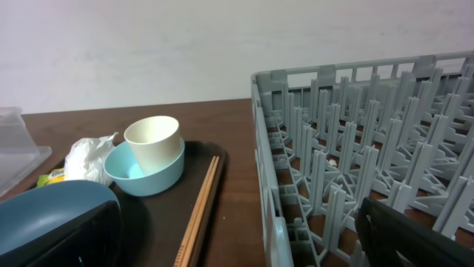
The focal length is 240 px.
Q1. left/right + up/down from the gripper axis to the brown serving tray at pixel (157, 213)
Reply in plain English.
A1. To line the gripper up with the brown serving tray at pixel (157, 213) in its own frame, it should move 10.3 cm left and 15.8 cm down.

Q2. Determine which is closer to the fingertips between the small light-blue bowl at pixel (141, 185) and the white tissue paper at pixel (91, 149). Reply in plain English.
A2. The answer is the small light-blue bowl.

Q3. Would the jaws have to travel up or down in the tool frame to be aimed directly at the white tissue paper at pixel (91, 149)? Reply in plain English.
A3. To aim directly at the white tissue paper at pixel (91, 149), the end effector must shift, in its own frame, down.

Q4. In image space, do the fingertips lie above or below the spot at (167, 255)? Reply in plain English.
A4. In the image, the fingertips are above the spot at (167, 255).

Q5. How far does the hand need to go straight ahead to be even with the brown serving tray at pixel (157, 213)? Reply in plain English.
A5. The brown serving tray: 17.0 cm.

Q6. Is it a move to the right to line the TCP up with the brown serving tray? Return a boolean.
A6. false

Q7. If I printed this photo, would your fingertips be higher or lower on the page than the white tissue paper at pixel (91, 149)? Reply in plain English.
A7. The fingertips are lower in the photo.

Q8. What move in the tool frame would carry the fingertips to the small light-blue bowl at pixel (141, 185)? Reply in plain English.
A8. You'd move 12.8 cm left, 12.9 cm down and 19.2 cm forward.

